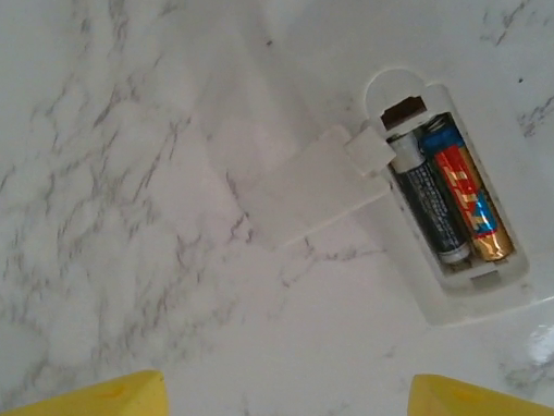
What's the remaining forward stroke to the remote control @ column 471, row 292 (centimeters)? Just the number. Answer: 3.8
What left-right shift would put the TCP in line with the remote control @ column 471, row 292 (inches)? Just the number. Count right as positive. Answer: 2.1
